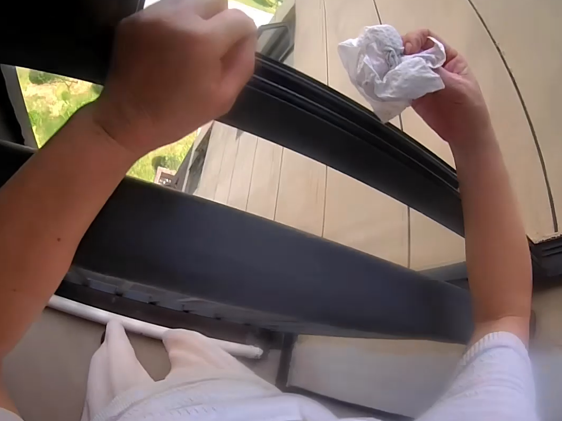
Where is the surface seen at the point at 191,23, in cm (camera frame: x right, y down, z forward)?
(-4.1, -9.8, 14.5)

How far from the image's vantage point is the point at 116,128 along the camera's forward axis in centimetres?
16.0

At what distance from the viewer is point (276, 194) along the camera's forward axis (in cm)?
225.5

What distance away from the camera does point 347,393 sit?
895 millimetres

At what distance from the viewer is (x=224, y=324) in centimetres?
119.1

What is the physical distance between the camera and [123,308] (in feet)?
3.231

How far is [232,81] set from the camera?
0.604 feet

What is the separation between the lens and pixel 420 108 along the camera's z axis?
288 mm

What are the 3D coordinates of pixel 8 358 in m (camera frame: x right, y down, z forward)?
(-0.879, 0.485, 0.711)

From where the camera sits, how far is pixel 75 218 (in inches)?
6.22

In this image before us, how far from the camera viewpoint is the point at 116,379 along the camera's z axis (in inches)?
17.07
